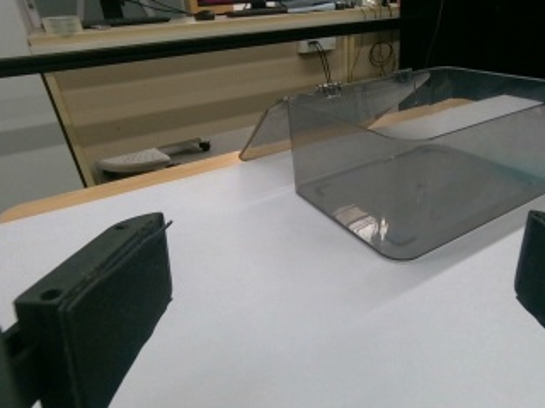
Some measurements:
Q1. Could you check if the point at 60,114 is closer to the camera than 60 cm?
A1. no

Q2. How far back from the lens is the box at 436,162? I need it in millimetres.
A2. 239 mm

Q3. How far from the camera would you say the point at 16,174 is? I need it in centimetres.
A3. 126.9 cm

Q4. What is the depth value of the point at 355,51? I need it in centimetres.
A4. 163.0 cm

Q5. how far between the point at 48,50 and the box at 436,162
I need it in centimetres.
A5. 125.9 cm

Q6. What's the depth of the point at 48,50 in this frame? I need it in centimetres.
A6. 114.1 cm

